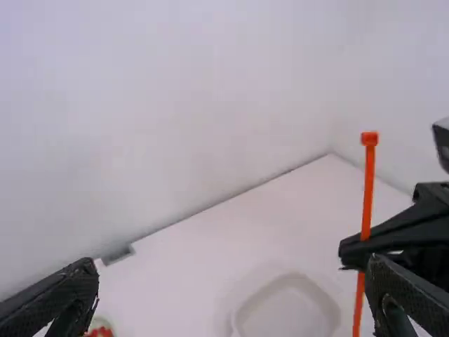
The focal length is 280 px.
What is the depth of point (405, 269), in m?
0.079
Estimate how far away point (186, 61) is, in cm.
51.2
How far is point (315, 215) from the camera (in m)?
0.742
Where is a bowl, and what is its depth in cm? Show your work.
Position in the image: (284, 308)
Edges: (242, 305), (336, 305)
Apparent size = 336 − 242 = 94 px
Physical size ≈ 17.3 cm
Depth = focal length × physical size ÷ apparent size = 280 × 17.3 ÷ 94 = 51.5 cm
